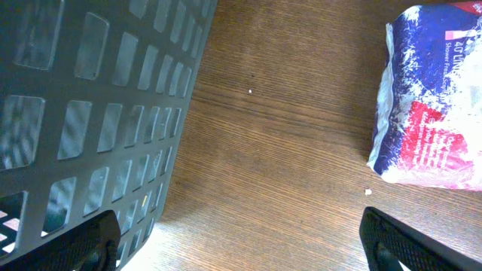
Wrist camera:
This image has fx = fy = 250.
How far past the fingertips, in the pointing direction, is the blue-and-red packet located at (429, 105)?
about 9.3 cm
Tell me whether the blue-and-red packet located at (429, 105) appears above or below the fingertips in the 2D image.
above
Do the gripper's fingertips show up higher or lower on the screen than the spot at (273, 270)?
higher
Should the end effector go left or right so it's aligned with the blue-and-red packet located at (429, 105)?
right
